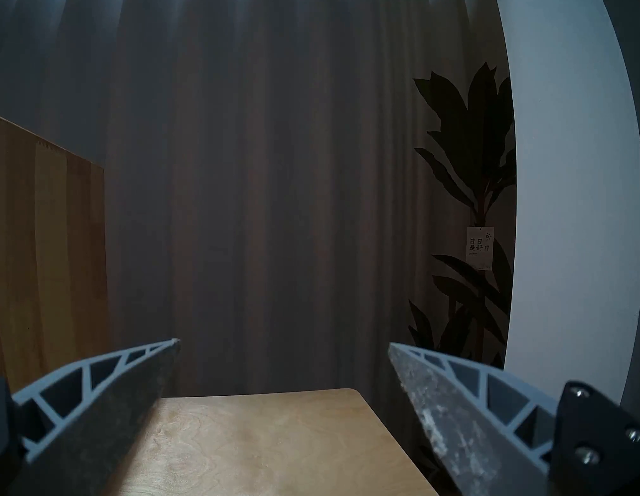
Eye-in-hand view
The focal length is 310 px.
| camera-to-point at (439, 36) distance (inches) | 48 |
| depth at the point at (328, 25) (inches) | 42 |
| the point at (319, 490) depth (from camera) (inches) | 12 |
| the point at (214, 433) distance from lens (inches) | 16 |
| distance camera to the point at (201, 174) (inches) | 38 |
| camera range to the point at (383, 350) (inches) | 45 |
